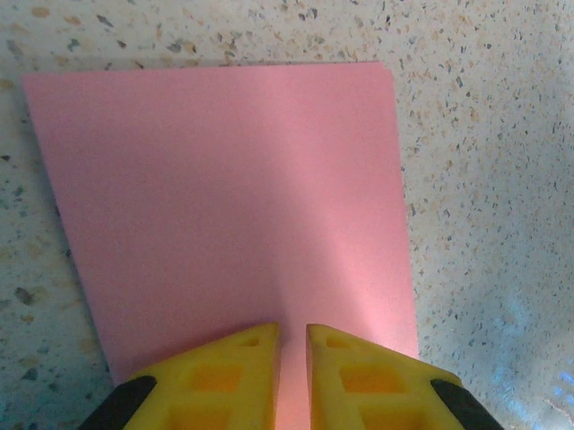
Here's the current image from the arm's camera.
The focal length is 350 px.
Query: In order to align with the pink sheet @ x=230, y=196, should the arm translate left or right?
Result: left
Query: What's the camera depth reading for the pink sheet? No need to be exact.
Result: 3 in
Query: Work out whether, in its camera frame, the gripper shifts up or down to point straight at the pink sheet.
Result: up
